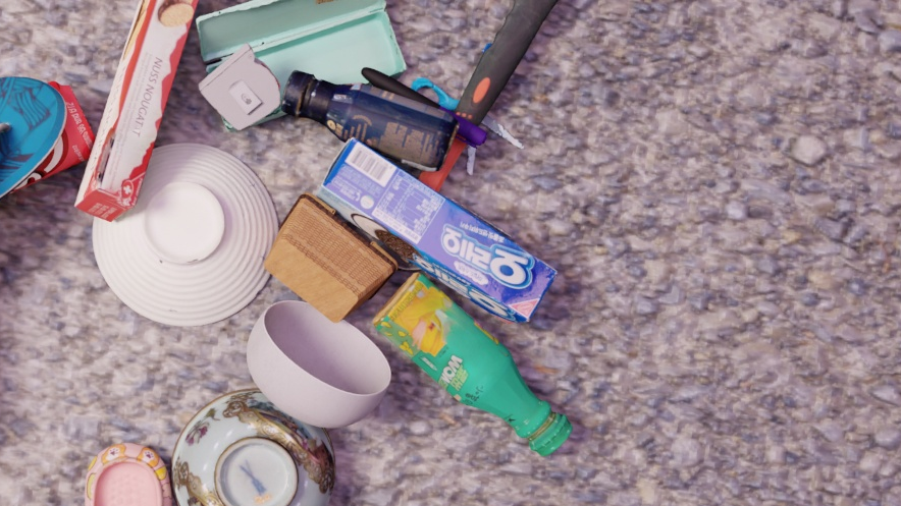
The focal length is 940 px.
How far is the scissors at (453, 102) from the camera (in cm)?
91.8
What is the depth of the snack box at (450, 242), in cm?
85.7
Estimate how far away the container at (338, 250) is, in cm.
86.5
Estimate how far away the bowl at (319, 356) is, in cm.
84.9
